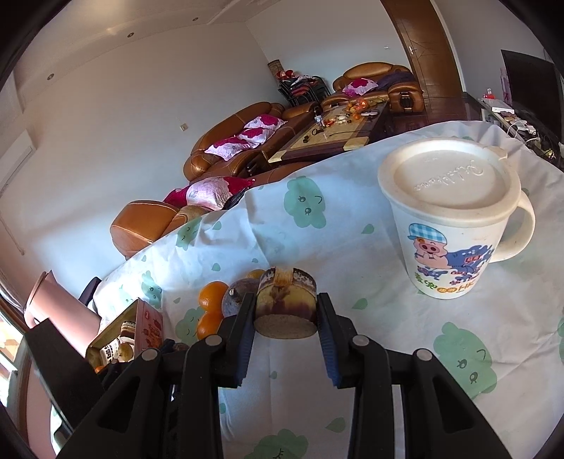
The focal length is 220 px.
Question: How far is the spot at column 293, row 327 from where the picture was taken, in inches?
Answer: 4.0 in

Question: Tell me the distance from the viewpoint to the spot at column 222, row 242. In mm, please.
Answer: 261 mm

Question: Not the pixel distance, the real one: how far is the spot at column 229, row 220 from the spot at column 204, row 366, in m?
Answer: 0.218 m

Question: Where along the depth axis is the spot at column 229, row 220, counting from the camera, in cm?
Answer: 26.5 cm

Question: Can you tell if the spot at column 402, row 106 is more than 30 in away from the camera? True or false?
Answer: true

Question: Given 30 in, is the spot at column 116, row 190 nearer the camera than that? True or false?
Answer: false

